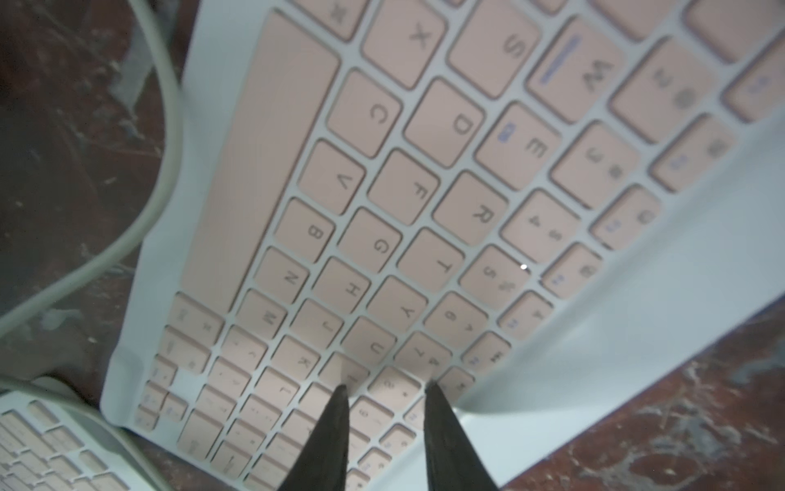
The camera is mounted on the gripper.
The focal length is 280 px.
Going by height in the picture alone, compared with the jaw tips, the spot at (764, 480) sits lower.
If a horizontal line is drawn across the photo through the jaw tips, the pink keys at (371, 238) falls above it.
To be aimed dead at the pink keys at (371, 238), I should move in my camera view up.
